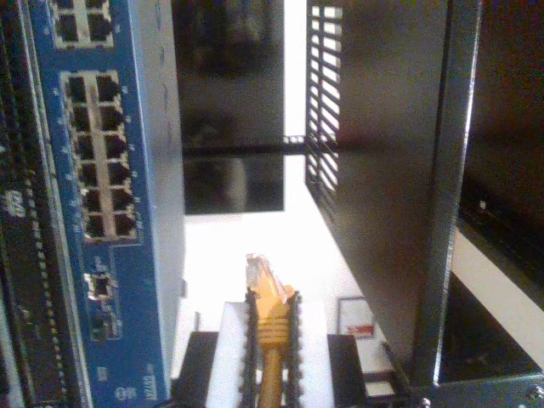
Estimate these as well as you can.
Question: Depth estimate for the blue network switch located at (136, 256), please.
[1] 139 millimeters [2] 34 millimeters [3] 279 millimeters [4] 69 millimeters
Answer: 3

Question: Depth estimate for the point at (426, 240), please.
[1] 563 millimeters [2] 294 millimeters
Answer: 2

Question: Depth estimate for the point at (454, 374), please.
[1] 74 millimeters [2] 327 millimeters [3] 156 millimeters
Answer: 2

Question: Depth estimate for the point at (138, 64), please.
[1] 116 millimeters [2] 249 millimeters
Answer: 2

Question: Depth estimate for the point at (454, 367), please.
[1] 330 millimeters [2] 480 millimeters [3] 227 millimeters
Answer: 1

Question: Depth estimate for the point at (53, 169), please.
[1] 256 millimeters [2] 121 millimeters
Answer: 1

